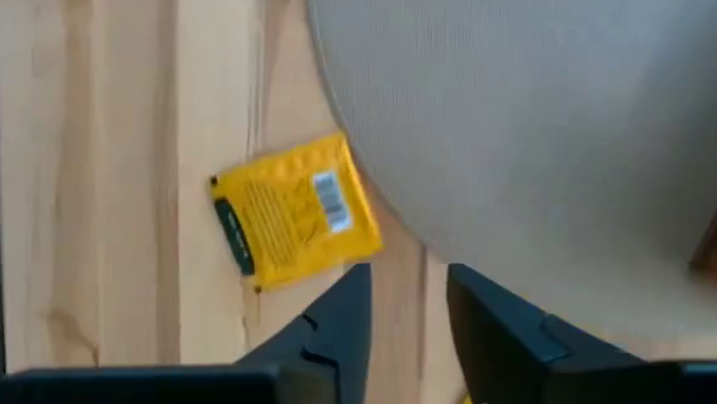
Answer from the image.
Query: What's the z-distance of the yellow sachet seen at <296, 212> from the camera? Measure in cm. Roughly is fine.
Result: 21
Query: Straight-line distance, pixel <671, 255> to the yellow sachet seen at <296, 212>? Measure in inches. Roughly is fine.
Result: 8
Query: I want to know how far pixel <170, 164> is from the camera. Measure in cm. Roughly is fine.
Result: 22
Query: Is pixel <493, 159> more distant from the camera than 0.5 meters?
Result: No
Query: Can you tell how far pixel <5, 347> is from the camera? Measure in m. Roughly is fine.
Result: 0.22
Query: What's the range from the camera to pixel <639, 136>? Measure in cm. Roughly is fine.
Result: 21
